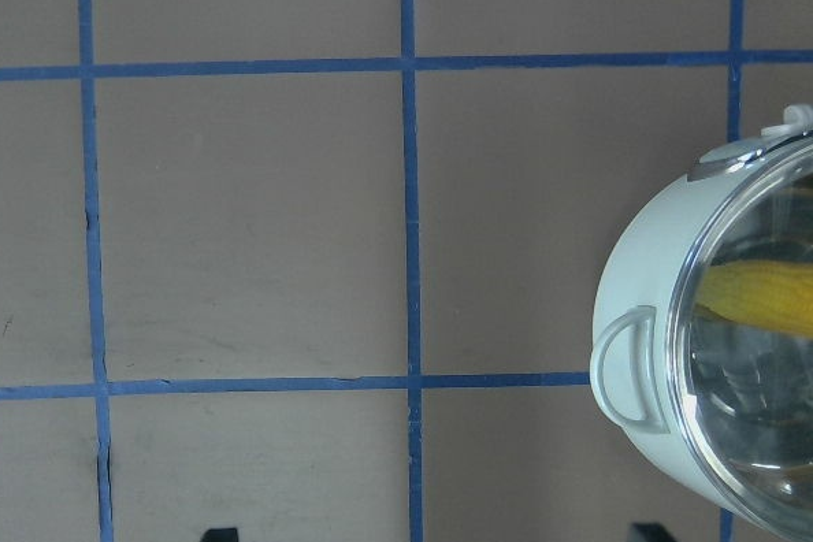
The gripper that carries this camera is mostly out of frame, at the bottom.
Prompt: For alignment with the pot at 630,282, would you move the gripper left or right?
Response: right

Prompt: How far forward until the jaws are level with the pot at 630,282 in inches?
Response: 9.6in

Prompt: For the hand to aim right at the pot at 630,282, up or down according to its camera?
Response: up

